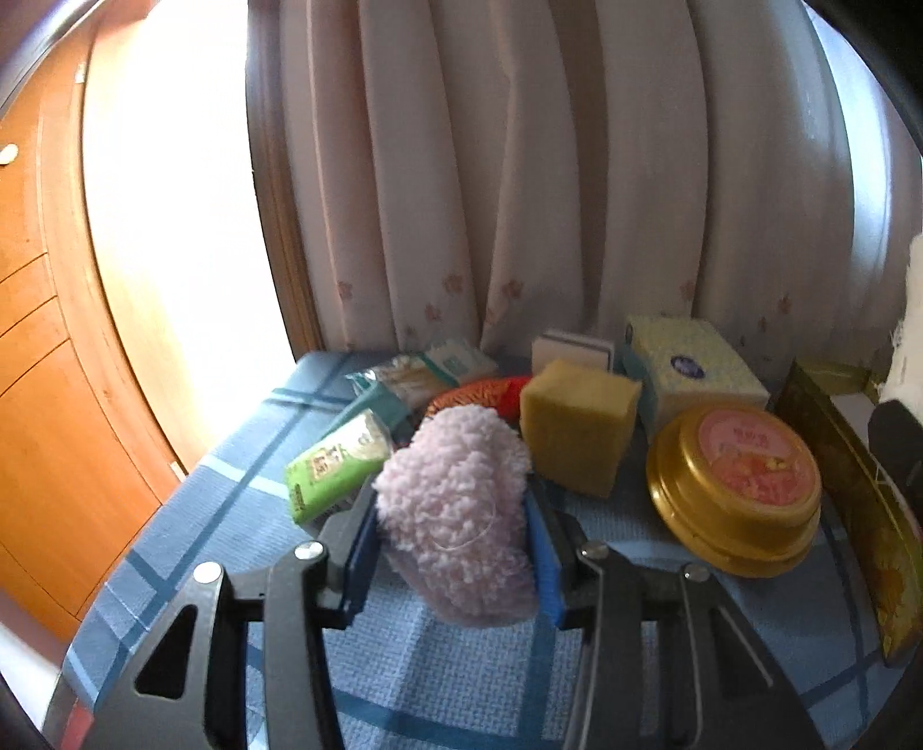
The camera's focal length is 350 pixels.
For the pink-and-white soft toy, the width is 45 millimeters.
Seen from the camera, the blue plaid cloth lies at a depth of 115 millimeters.
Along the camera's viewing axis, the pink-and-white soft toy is 99 millimeters out.
